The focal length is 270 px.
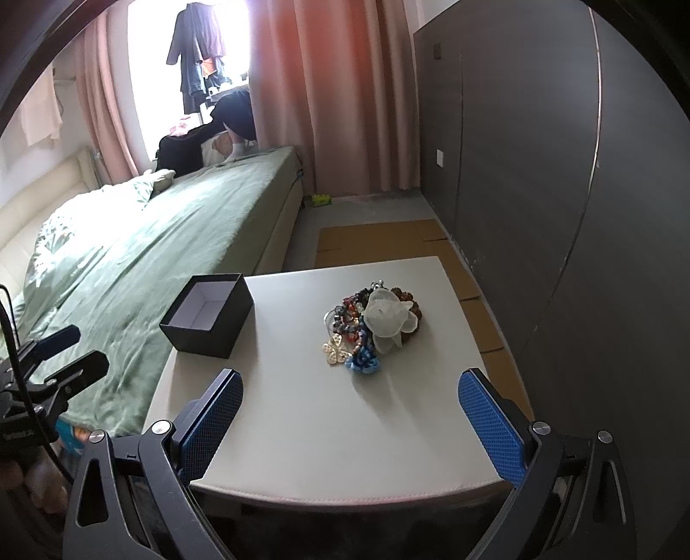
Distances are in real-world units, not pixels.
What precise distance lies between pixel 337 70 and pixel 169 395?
164.3 centimetres

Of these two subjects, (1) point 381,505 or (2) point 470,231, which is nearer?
(1) point 381,505

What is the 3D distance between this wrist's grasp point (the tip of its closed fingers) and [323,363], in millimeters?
185

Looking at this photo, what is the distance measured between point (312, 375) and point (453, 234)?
114.7cm

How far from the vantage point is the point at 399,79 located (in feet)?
3.717

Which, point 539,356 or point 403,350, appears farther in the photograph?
point 539,356

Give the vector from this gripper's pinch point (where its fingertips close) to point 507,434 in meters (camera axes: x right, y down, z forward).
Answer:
(0.047, 0.006, -0.066)

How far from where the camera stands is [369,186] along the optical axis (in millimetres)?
1624

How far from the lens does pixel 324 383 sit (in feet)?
0.940

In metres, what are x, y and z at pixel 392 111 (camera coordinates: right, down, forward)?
(0.260, -1.101, 1.297)

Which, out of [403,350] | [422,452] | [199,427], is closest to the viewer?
[199,427]

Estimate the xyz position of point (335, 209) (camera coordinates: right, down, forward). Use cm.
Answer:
(-8.4, -54.8, 162.7)

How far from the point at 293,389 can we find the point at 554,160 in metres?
0.690

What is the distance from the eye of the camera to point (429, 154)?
133.2cm

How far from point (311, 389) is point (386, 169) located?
1.565m

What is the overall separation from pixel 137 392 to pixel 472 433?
433mm

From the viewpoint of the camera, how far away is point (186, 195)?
1.023m

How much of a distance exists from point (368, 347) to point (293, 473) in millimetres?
156

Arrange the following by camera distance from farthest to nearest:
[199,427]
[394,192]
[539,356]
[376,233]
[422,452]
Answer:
[394,192] > [376,233] > [539,356] > [422,452] > [199,427]

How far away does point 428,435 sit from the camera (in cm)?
22.5

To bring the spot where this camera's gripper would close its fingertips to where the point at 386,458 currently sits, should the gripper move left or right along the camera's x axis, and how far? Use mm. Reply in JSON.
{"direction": "right", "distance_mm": 34}

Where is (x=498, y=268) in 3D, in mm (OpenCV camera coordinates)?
(508, -93, 798)

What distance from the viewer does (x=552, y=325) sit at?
0.517 m

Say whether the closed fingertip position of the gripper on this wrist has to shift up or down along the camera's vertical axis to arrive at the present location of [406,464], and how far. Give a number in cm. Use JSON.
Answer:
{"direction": "down", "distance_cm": 11.9}

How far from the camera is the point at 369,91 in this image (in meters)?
1.200

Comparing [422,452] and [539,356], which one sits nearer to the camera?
[422,452]

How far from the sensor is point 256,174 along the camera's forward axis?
3.399 ft
